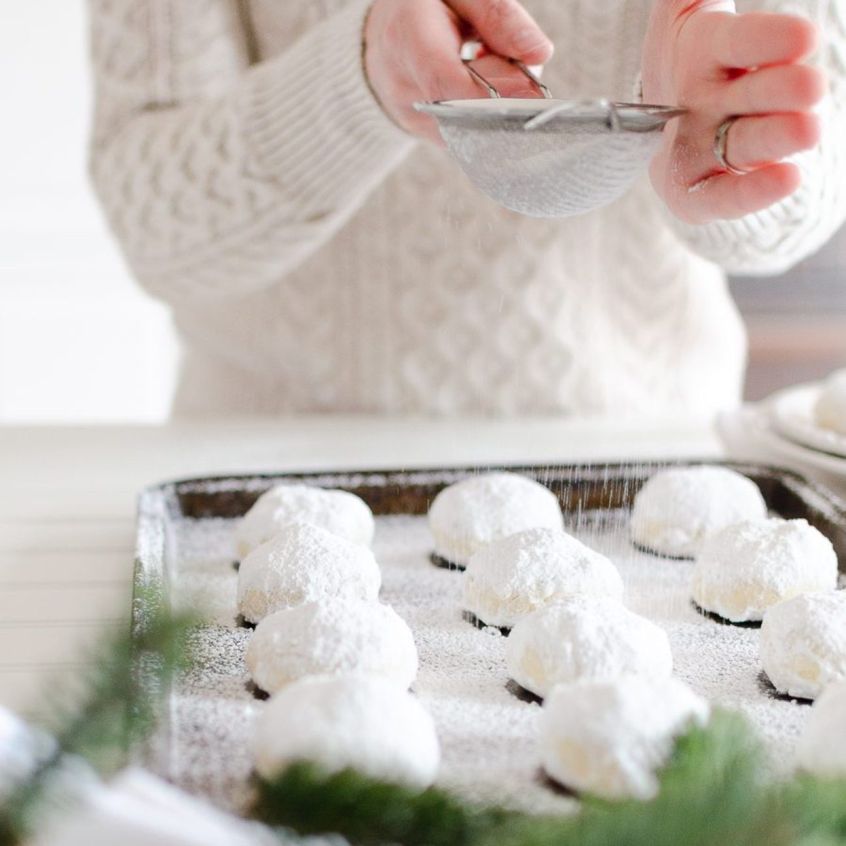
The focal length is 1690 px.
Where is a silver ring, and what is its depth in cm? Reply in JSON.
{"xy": [722, 146], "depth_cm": 50.1}
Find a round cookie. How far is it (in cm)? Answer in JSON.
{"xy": [347, 729], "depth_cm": 41.0}
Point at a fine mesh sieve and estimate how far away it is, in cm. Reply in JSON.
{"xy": [550, 148], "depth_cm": 48.5}
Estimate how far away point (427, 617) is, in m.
0.537
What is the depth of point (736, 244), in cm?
68.3
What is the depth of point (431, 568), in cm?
58.4
